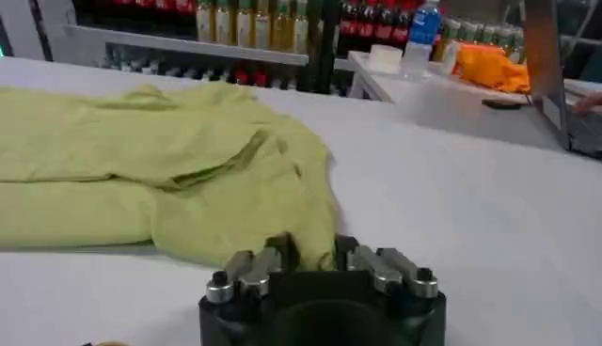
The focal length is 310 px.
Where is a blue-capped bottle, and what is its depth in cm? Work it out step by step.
Position in the image: (427, 16)
Opposite edges: (409, 35), (434, 42)
Size in the image = sqrt((434 - 409)^2 + (42 - 35)^2) = 26 px
Physical size ≈ 6.2 cm
Distance from the camera = focal length * physical size / size in the image = 310 * 6.2 / 26 = 73.9 cm
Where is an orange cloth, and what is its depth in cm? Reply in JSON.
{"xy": [485, 68], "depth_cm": 84.7}
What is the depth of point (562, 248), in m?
0.277
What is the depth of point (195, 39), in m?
1.167
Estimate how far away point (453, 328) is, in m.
0.193
